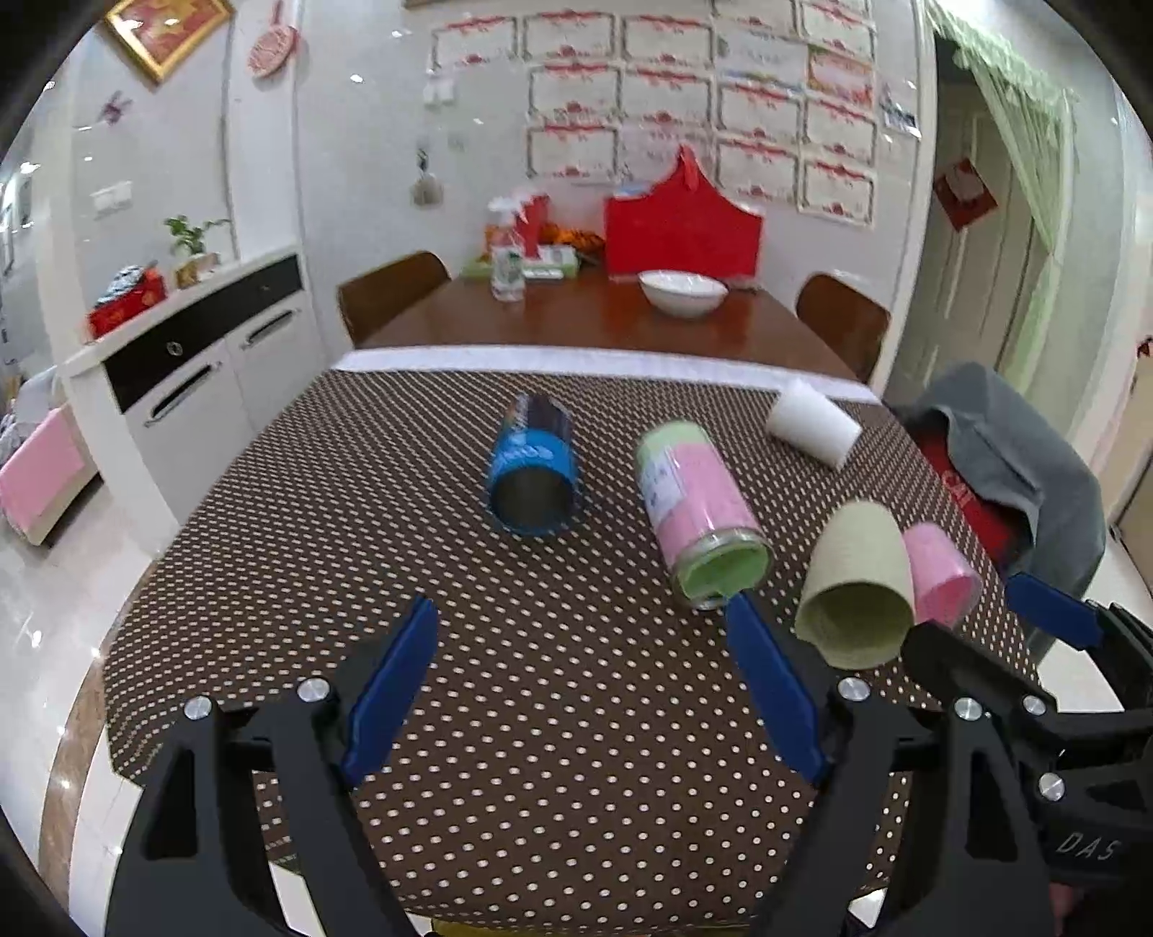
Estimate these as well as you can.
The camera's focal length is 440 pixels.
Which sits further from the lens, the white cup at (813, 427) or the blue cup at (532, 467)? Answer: the white cup
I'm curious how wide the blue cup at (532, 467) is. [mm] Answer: 63 mm
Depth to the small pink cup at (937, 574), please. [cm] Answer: 23.0 cm
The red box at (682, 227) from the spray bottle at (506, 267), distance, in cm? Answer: 49.6 cm
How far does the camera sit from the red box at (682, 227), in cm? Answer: 97.8 cm
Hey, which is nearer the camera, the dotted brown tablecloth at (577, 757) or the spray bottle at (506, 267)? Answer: the dotted brown tablecloth
